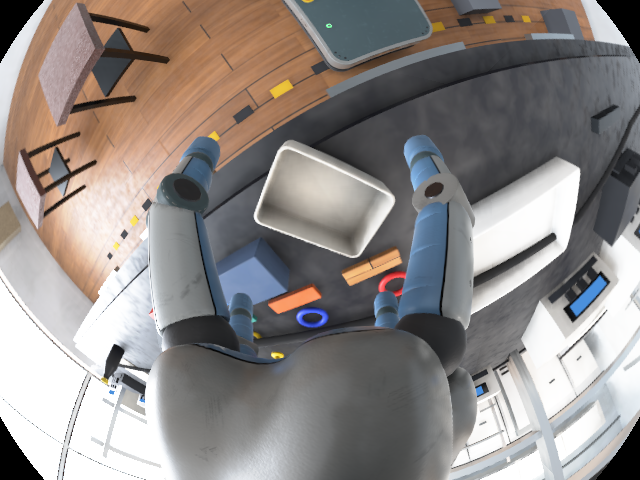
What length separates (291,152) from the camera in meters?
0.23

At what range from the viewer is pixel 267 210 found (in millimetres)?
255

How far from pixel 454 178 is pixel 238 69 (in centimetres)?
113.5

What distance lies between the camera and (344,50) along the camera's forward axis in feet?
1.88

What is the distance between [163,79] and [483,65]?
1328 mm

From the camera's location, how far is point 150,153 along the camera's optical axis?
3.107ft

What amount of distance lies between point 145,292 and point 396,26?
1121 mm

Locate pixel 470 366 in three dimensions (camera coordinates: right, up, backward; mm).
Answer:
(660, -555, -695)

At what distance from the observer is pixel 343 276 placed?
338 mm

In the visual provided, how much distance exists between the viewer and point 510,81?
0.16m

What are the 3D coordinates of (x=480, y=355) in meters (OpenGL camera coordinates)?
(0.645, -0.464, -0.634)

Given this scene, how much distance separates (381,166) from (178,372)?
0.853ft

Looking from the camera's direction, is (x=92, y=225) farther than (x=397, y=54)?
Yes

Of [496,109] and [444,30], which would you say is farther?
[444,30]

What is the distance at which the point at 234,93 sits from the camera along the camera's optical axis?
32.95 inches

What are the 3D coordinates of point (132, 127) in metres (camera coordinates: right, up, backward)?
(-1.101, 0.661, -0.838)

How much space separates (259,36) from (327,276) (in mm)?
1094

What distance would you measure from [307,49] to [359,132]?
916 mm

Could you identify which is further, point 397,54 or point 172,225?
point 397,54

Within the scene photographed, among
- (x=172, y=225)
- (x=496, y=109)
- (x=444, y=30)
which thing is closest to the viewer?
(x=172, y=225)

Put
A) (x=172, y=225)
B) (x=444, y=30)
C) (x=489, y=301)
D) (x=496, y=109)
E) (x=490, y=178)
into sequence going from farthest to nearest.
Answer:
(x=444, y=30), (x=489, y=301), (x=490, y=178), (x=496, y=109), (x=172, y=225)

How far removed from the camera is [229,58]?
73.0 centimetres

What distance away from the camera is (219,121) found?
908 mm
